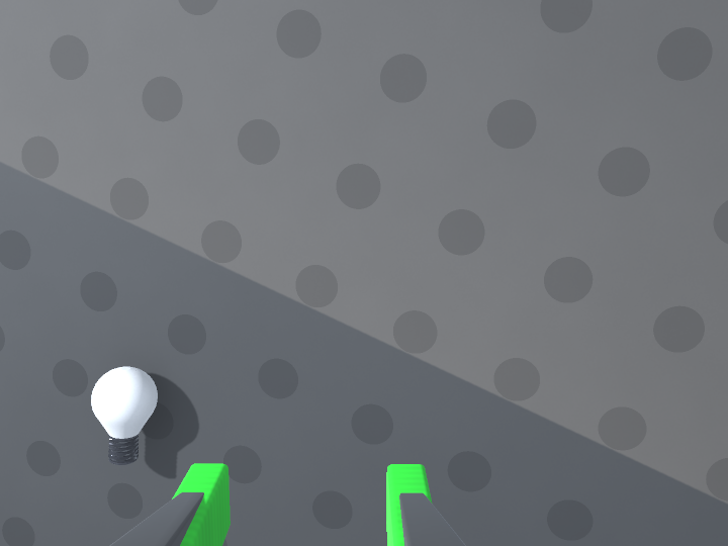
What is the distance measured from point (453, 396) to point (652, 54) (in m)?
0.14

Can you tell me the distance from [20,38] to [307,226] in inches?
5.51

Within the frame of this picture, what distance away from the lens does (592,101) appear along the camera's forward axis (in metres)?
0.22

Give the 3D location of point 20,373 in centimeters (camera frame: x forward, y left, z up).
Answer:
(28.1, 15.3, -4.5)

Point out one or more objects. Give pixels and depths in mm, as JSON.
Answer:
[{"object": "bulb", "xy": [123, 410], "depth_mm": 247}]

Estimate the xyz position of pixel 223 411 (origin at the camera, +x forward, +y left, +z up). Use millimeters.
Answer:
(266, 59, -58)

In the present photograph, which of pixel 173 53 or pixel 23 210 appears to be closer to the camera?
pixel 173 53

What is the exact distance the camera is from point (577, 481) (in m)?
0.24

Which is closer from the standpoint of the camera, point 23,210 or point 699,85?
point 699,85

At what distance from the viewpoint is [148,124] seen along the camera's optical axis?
251 millimetres

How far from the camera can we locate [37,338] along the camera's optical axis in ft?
0.91

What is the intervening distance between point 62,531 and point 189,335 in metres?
0.12

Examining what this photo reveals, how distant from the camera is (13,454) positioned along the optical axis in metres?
0.29

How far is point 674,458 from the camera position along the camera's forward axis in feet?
0.77

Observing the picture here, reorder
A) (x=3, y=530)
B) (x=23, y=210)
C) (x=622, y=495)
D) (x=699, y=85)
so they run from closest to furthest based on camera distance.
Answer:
1. (x=699, y=85)
2. (x=622, y=495)
3. (x=23, y=210)
4. (x=3, y=530)

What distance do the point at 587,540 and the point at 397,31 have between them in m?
0.21

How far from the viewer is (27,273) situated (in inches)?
10.72

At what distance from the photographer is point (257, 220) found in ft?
0.82
